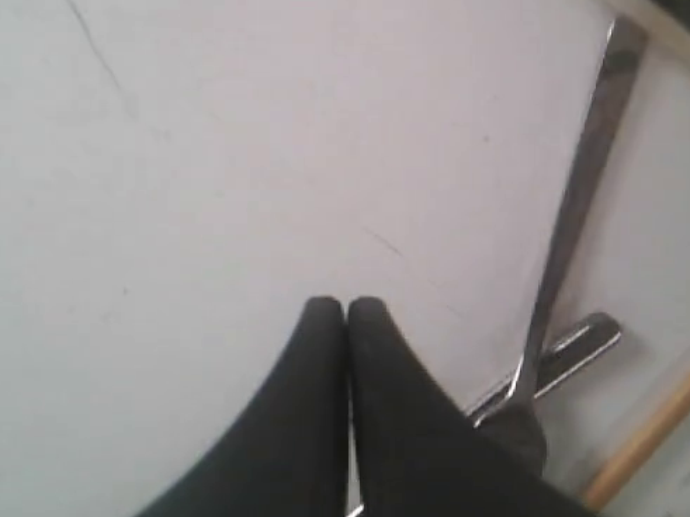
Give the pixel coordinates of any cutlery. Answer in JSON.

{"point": [576, 207]}

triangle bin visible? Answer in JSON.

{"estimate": false}

